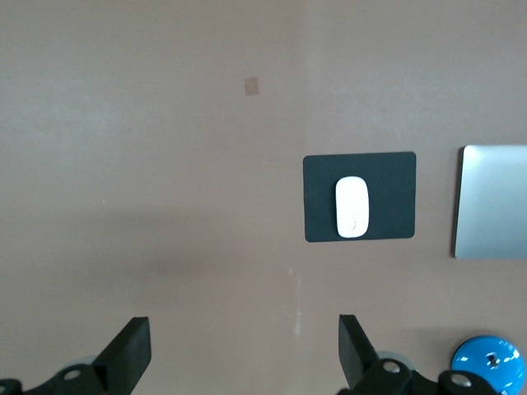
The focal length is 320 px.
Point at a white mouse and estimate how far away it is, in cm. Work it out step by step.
Position in the image: (352, 188)
Edge pixels: (352, 176), (352, 237)
Size in pixels = 237 - 176 = 61 px
Real size ≈ 11.4 cm
Depth = focal length · real size / size in pixels = 320 · 11.4 / 61 = 59.8 cm
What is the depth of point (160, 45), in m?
0.552
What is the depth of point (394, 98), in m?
0.561
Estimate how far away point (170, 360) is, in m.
0.652
